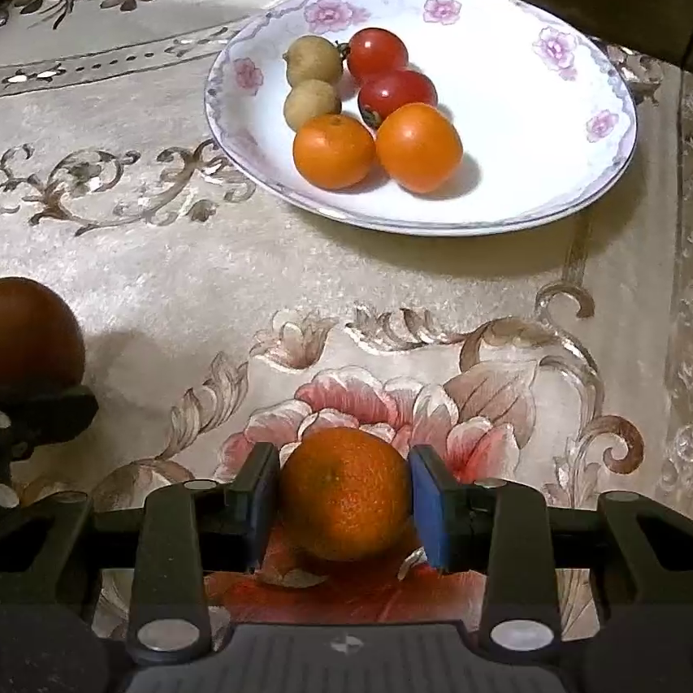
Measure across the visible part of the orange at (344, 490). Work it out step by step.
Actual size: about 3.0 cm
Endpoints: (344, 427), (344, 560)
Apparent size = 560 - 427 = 133 px
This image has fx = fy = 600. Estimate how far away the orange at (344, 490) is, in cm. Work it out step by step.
Depth = focal length * actual size / apparent size = 600 * 3.0 / 133 = 13.5 cm
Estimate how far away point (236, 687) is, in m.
0.05
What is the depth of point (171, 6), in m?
0.33
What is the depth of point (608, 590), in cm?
7.4
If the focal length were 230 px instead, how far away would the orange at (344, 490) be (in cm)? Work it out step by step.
Depth = focal length * actual size / apparent size = 230 * 3.0 / 133 = 5.2 cm
